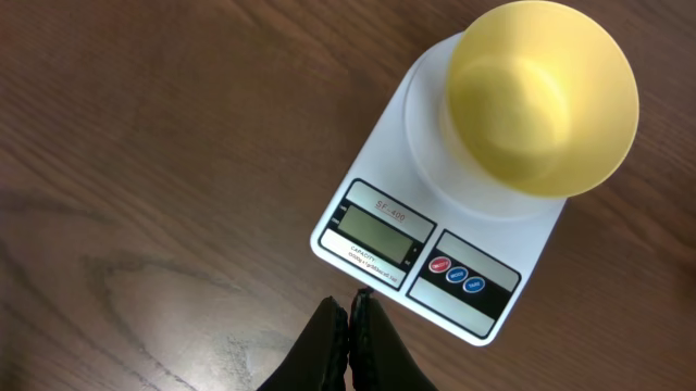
- length estimate for the display: 0.051 metres
- object width the display: 0.018 metres
- sensor-to-white scale distance: 0.251 metres
